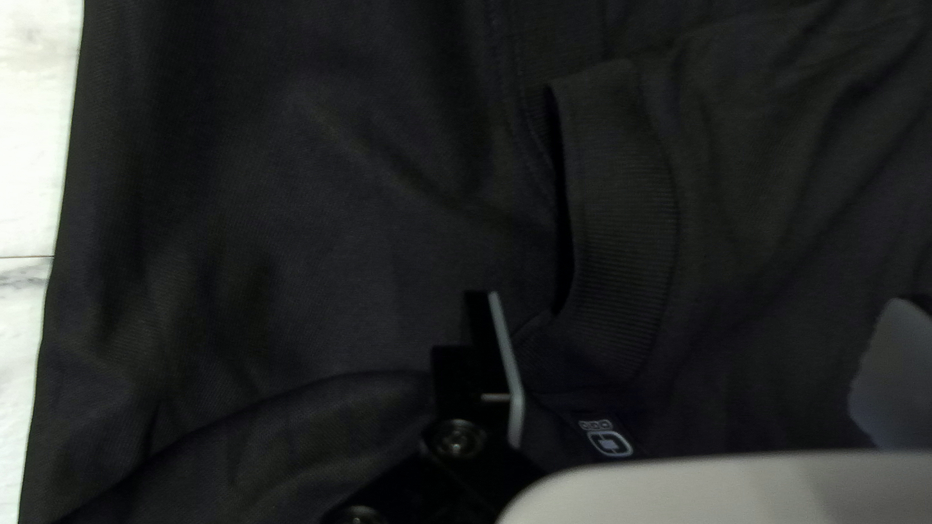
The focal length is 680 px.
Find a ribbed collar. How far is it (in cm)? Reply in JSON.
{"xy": [631, 216], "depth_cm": 18.0}
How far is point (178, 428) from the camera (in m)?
0.193
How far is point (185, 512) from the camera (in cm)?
21.1
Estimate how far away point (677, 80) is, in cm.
20.3
